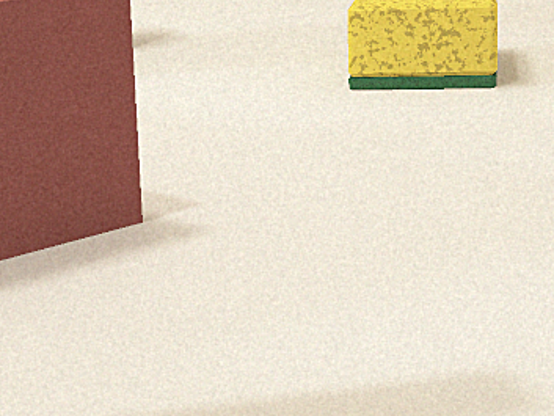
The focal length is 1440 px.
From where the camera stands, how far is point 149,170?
527 millimetres

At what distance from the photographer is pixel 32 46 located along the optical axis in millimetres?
414

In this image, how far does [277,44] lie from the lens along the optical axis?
0.834m

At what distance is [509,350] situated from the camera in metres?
0.334

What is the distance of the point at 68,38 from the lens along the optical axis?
423 millimetres
